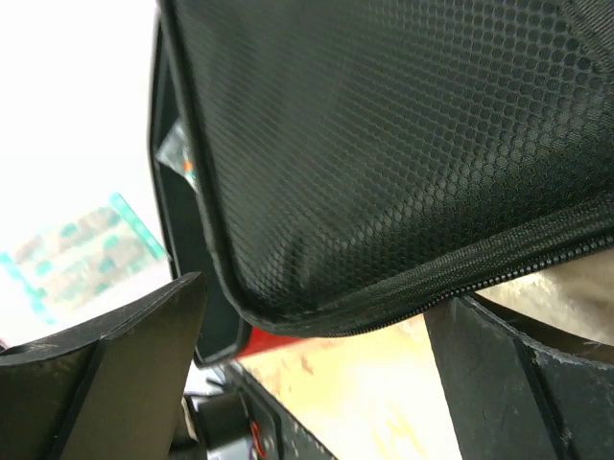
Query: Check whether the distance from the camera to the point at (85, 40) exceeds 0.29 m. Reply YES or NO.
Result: YES
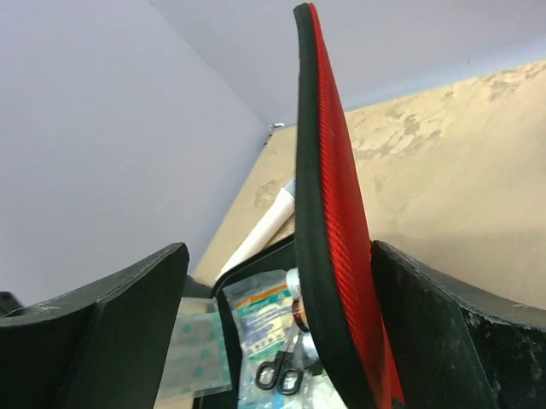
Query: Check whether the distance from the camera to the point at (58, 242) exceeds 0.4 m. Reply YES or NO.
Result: YES
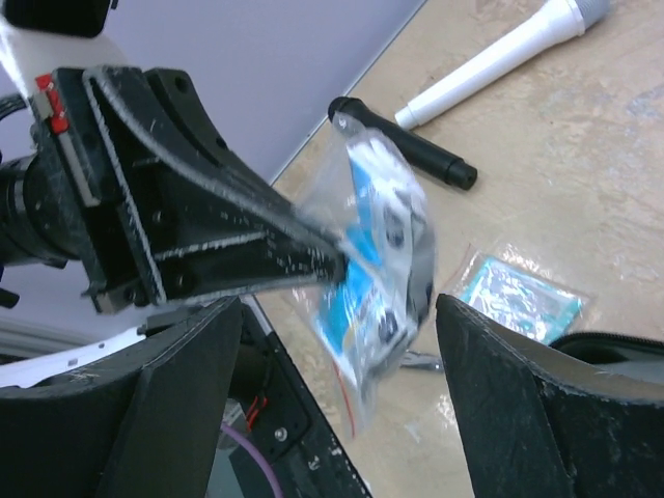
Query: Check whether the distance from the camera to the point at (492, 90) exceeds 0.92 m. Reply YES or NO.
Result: NO
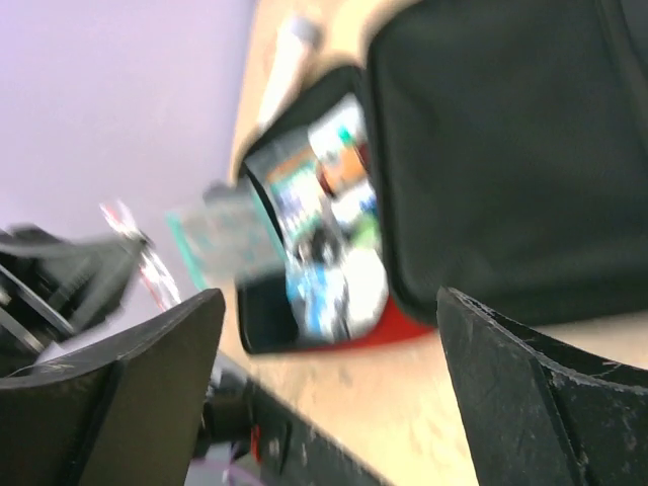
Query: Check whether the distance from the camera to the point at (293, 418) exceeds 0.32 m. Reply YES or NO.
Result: YES
